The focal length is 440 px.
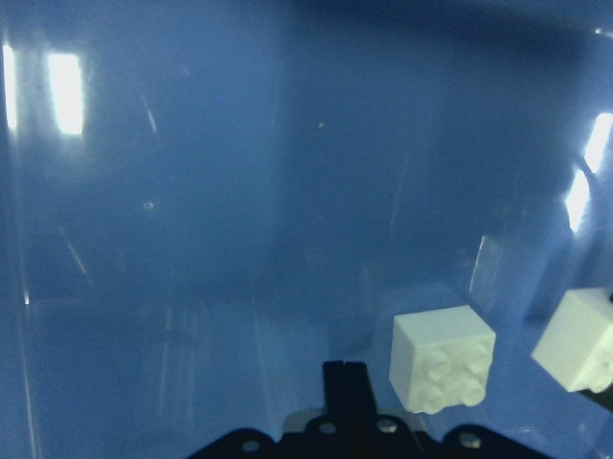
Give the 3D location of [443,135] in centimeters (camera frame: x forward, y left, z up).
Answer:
(14.6, -4.4, 3.2)

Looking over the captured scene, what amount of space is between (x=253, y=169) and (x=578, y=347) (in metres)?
0.130

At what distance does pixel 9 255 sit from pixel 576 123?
0.189 meters

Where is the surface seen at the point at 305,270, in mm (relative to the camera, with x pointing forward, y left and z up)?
(155, 1, -14)

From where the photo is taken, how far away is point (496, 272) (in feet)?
0.572

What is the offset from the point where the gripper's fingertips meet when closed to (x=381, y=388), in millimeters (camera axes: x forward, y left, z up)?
(26, -18, -9)

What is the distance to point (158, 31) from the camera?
0.381 feet

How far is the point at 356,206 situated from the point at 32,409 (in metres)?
0.132

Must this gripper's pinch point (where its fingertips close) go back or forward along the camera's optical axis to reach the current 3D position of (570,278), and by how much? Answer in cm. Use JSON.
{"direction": "forward", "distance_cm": 2.5}

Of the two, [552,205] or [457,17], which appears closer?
[457,17]

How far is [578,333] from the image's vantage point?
15.8cm

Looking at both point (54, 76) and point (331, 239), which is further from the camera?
point (331, 239)

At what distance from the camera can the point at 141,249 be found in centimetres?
13.8

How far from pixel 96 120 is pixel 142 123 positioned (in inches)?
0.47

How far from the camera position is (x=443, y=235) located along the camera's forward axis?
0.162 m

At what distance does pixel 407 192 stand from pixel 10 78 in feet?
0.392

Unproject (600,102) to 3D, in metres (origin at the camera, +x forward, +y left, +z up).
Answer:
(0.155, -0.102, 0.045)

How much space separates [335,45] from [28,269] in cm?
11.2

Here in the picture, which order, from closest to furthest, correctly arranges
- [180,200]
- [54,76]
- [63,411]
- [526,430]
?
[54,76]
[180,200]
[63,411]
[526,430]

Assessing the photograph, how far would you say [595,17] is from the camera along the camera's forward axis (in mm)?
140

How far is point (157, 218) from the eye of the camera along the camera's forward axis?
136mm

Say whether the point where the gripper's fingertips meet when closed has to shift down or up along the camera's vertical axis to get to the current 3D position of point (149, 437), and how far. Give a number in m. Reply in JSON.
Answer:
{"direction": "down", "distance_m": 0.021}

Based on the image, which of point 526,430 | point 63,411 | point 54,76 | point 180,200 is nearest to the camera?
point 54,76

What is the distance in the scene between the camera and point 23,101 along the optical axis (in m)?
0.115

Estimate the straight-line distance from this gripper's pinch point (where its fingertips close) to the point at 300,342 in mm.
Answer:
23

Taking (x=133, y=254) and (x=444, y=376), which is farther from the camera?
(x=444, y=376)

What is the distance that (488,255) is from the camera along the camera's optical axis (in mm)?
170
